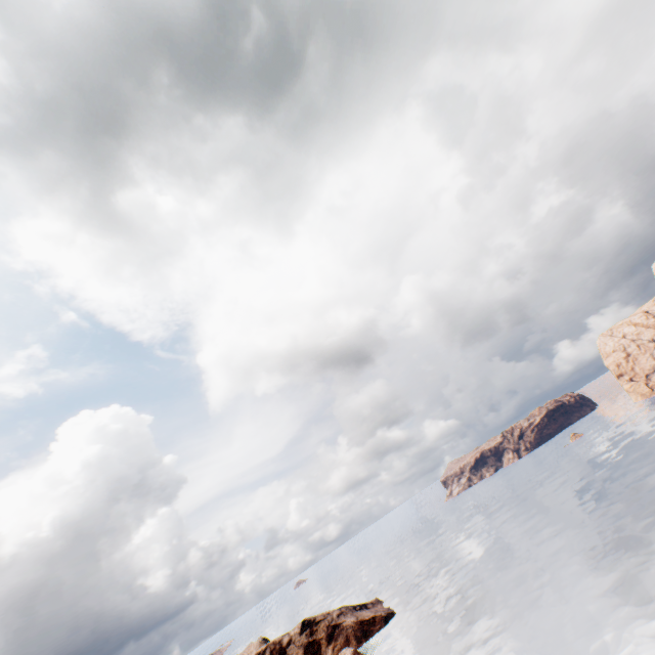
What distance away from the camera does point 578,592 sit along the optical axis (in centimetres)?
4384

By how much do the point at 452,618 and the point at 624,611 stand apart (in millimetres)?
32305

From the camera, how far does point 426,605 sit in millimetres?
71250

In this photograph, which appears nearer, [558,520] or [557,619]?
[557,619]

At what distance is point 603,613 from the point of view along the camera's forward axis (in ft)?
123

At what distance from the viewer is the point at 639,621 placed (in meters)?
33.5

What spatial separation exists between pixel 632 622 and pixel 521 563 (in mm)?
31636

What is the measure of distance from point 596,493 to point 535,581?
30.5m

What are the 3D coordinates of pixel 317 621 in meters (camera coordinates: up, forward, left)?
(-70.64, 78.62, 2.33)

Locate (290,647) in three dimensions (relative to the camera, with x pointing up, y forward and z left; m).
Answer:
(-74.16, 75.94, 8.66)

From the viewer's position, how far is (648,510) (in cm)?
5191

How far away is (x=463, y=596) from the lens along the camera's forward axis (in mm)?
64188

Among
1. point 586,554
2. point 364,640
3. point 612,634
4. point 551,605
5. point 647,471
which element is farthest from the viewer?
point 364,640

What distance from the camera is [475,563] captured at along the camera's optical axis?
250 ft

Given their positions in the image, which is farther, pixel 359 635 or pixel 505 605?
pixel 359 635

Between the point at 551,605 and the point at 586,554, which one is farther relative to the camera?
the point at 586,554

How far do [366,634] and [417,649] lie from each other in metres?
23.6

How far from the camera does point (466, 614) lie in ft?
186

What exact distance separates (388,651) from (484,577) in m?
23.3

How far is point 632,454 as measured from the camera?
78.4 m

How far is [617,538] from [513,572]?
19550mm

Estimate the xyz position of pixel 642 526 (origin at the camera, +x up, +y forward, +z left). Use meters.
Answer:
(-29.65, 48.78, -46.88)

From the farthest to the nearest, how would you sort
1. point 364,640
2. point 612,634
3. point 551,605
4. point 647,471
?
point 364,640 → point 647,471 → point 551,605 → point 612,634
